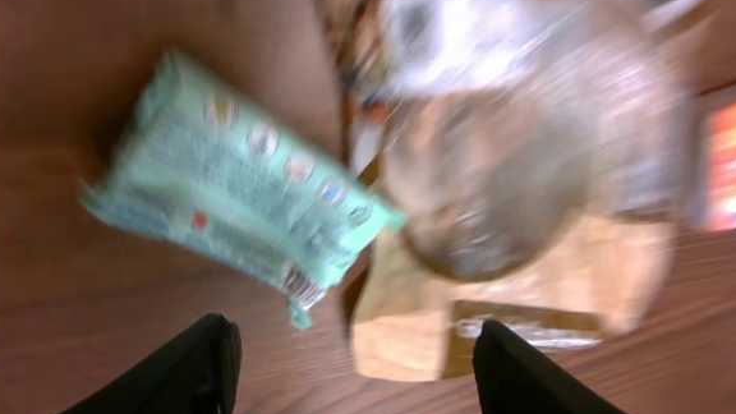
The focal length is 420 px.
gap between jaw tips and the green packet? Answer in m. Tell me briefly.

Something like 0.09 meters.

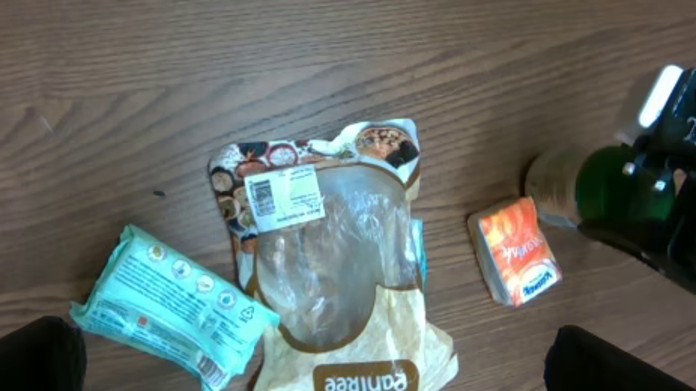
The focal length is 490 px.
gap between jaw tips and the green packet? Answer in m. Tell me briefly.

Something like 0.25 meters.

